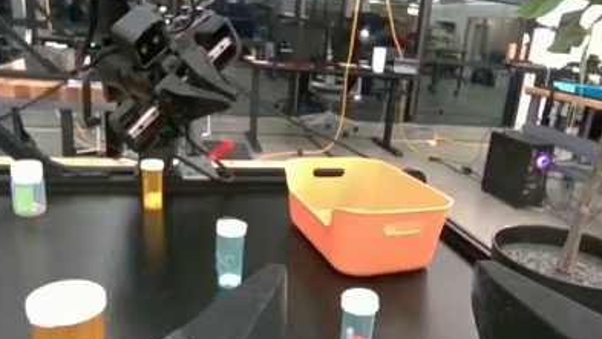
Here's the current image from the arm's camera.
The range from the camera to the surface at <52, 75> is 162 cm.
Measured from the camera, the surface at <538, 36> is 409 cm away.
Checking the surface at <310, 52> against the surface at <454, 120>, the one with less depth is the surface at <310, 52>.
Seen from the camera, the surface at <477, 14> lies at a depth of 479 cm.
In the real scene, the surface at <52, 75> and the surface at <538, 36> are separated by 379 cm, point to point.
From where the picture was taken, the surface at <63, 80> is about 158 cm away.
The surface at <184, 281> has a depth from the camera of 48 cm.
